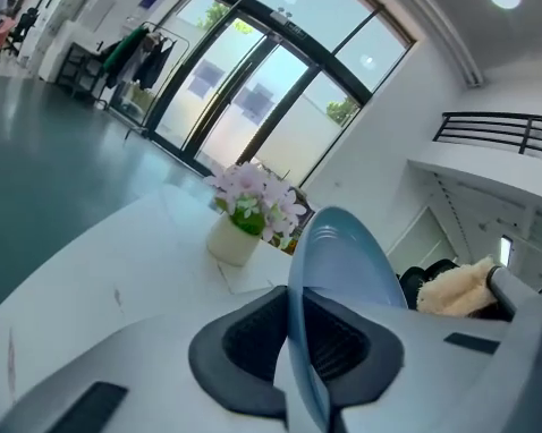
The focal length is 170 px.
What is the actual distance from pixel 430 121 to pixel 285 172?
8.993 feet

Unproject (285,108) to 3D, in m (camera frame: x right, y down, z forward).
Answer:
(0.178, -1.554, 2.171)

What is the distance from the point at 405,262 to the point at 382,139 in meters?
2.795

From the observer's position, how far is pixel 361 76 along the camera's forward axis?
195.6cm

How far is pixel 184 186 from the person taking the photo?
197.3cm

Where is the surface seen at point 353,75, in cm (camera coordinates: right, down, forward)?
(122.2, -217.0, 193.8)

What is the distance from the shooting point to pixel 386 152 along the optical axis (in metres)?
2.185

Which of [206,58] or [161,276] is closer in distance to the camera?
[161,276]

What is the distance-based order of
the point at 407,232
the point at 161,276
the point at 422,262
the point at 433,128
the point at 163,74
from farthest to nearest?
the point at 422,262 > the point at 407,232 > the point at 433,128 > the point at 163,74 > the point at 161,276

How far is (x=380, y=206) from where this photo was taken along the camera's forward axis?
8.328ft

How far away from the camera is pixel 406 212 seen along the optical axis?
8.582 ft

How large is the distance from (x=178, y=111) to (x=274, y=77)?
1.484 metres

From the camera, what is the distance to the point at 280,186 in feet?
0.947

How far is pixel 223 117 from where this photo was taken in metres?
2.207

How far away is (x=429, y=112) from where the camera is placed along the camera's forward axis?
74.04 inches

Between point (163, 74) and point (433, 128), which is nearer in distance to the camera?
point (163, 74)

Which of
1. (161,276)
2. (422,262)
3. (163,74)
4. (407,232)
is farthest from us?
(422,262)

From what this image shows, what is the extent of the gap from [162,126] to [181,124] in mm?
325

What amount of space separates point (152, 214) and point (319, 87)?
9.036ft

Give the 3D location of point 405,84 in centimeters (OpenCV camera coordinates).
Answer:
(208.0, -207.5, 174.8)

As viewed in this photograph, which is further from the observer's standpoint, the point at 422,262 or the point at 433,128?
the point at 422,262

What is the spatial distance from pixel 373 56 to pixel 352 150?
175.9cm

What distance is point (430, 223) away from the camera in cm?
279.4
